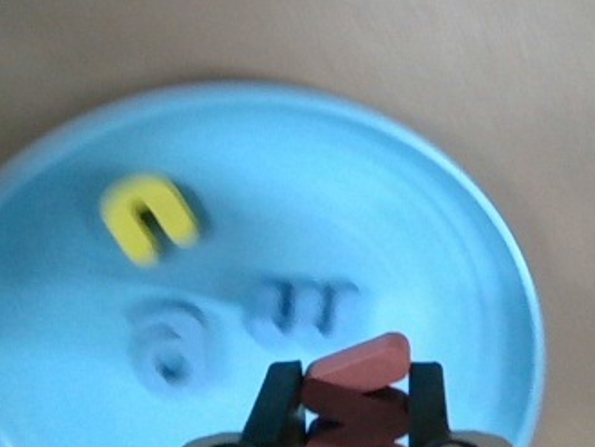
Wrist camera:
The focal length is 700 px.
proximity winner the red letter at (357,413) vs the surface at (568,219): red letter at (357,413)
